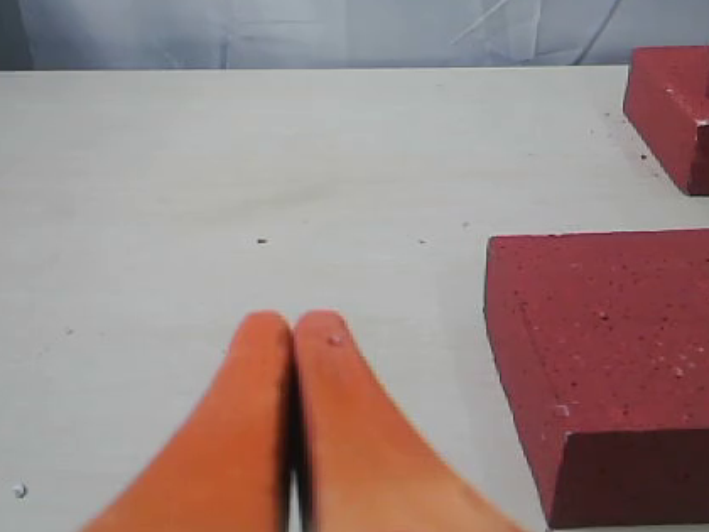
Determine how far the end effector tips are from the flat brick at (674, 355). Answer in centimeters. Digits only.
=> 24.6
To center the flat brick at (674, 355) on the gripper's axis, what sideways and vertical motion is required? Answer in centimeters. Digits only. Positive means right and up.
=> 14.5, -10.8
